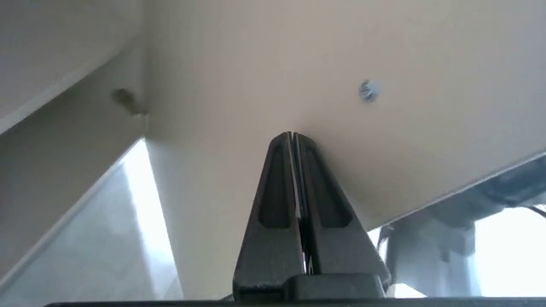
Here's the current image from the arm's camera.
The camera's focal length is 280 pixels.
Give me the direct distance from point (98, 278) to point (157, 242). Answer in metres. A rough figure will do.
Answer: Approx. 0.13m
Give me the direct distance from point (124, 222) to point (72, 254). Answer in metres. A rough figure will do.
Answer: Approx. 0.11m
Give me the direct distance from point (126, 221) to point (153, 248). Answer in metres. A rough figure will do.
Answer: Approx. 0.09m
What is the depth value of point (126, 221) (metres)? A rough figure will do.
Answer: Approx. 0.65m
Compute the depth of point (99, 223) in camera coordinates. Answer in metres. A rough figure will do.
Answer: Approx. 0.62m
Give me the depth of point (72, 254). Answer in metres. A rough figure will do.
Answer: Approx. 0.57m
Tell me how far into the scene point (153, 248) sits, measured from the camera. Answer in metres. A rough figure will do.
Answer: Approx. 0.66m
